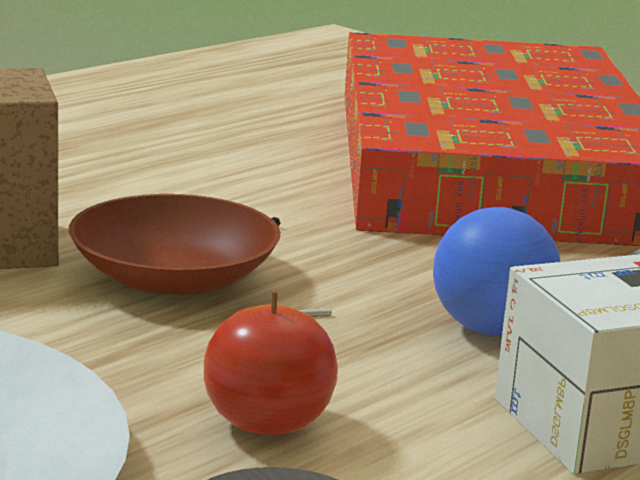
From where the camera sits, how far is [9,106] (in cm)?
78.3

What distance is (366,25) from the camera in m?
4.579

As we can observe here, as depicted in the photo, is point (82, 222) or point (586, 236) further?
point (586, 236)

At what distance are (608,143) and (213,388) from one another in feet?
1.268

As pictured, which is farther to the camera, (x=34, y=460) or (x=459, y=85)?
(x=459, y=85)

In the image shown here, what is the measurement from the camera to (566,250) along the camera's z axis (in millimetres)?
897

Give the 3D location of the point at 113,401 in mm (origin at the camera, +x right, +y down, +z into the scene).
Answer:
(-90, 70, 640)

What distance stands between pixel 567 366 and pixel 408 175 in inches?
10.87

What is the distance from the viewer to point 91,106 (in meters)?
1.120

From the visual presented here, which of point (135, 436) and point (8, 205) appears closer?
point (135, 436)

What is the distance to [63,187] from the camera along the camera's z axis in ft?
3.106

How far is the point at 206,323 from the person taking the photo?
766 millimetres

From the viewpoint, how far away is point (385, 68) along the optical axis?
3.508 ft

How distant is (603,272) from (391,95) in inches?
13.82

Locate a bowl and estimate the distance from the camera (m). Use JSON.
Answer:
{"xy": [174, 241], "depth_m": 0.854}

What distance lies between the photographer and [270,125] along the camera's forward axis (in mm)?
1103

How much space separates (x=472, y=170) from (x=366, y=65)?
0.686ft

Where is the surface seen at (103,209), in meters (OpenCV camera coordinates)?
(-0.124, -0.017, 0.842)
